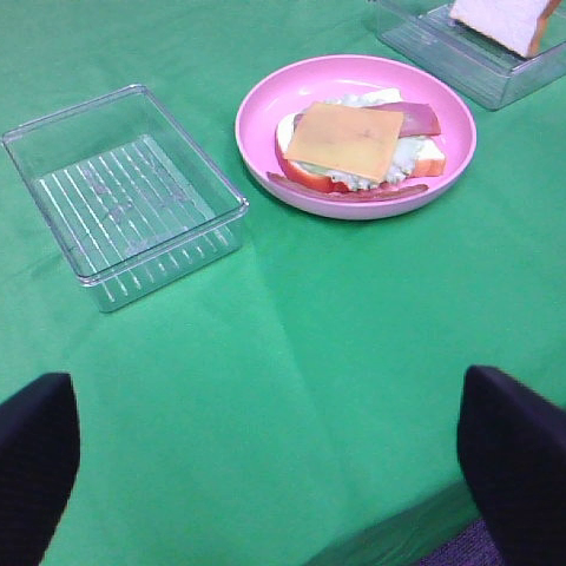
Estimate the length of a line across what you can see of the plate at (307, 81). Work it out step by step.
Real size ≈ 20.7 cm
Edges: (236, 136), (475, 136)
Size in pixels = 475 - 236 = 239 px
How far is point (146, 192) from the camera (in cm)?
50.8
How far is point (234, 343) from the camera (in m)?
0.410
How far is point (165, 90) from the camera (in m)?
0.606
